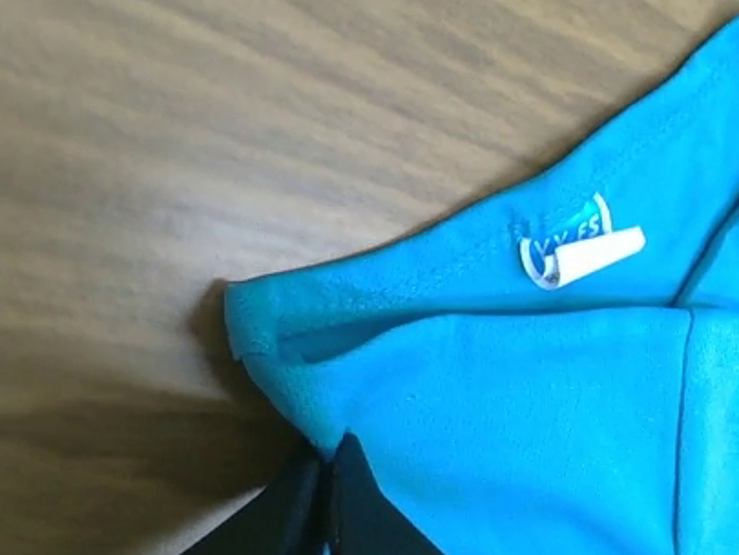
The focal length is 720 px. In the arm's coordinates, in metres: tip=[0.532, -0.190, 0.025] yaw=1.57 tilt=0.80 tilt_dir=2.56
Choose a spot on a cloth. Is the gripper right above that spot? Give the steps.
Cloth: pixel (705, 411)
Where the gripper would land: (324, 448)
Error right in the image ~ 0.116 m
Error up in the image ~ -0.008 m (measured in the arm's xy plane; from this camera angle, the point appears above the landing spot)
Image right, in the arm's axes = (cos(yaw), sin(yaw)) = (cos(1.57), sin(1.57)) = (0.001, 1.000)
Image up, in the arm's axes = (-sin(yaw), cos(yaw)) = (-1.000, 0.001)
Move = error right * image right + error up * image up = 0.116 * (0.001, 1.000) + (-0.008) * (-1.000, 0.001) = (0.008, 0.116) m
Goal = tip + move = (0.532, -0.190) + (0.008, 0.116) = (0.540, -0.074) m
Length of the move = sqrt(0.008**2 + 0.116**2) = 0.116 m
Lined up (within 0.02 m)? 0.116 >= 0.02, so no
